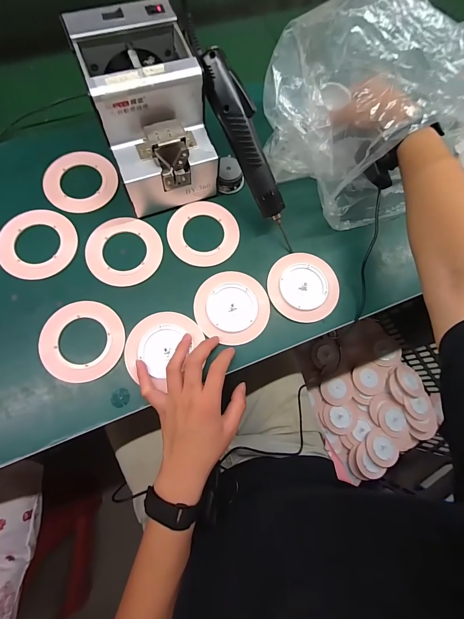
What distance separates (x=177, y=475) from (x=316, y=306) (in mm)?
273

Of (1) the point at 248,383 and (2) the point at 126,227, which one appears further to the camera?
(1) the point at 248,383

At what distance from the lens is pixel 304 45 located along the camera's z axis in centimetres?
34.5

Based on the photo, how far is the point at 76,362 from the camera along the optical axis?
0.377 m

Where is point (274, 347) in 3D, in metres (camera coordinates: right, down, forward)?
(0.057, 0.051, 0.402)

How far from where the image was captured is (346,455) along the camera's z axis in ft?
2.877

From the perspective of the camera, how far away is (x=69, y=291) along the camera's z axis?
40.3 centimetres

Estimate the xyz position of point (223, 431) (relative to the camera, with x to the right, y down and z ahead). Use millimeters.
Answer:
(-10, 142, 350)

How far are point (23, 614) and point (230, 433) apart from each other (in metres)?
0.778

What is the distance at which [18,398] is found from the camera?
36.2 cm

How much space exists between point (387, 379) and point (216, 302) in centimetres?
75.6

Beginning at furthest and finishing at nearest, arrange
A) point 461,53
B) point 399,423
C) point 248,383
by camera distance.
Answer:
point 399,423 → point 248,383 → point 461,53

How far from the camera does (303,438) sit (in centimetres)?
52.9

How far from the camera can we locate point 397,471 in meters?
0.825

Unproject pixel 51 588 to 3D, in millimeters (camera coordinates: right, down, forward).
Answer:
(-443, 685, 736)

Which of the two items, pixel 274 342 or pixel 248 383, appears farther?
pixel 248 383

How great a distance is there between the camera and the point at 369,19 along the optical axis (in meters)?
0.338

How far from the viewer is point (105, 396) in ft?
1.211

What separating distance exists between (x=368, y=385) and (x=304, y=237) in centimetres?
64.7

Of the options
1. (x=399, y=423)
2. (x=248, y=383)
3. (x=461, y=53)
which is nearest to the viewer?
(x=461, y=53)

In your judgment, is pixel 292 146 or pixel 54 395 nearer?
pixel 54 395

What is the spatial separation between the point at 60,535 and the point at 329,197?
1.014 metres

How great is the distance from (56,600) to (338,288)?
0.997 metres
